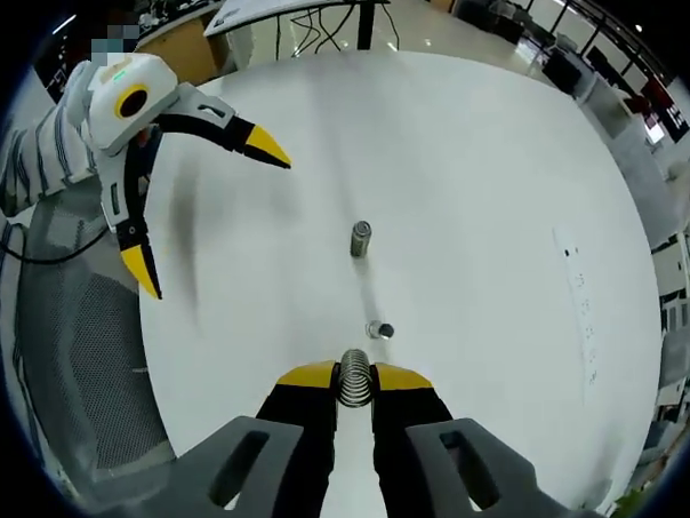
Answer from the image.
Locate the spring with one point. Write null for anything that's not in the picture. Answer: x=354, y=382
Less than 20 cm between the lens and the surface at x=489, y=255? Answer: No
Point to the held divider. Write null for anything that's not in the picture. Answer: null
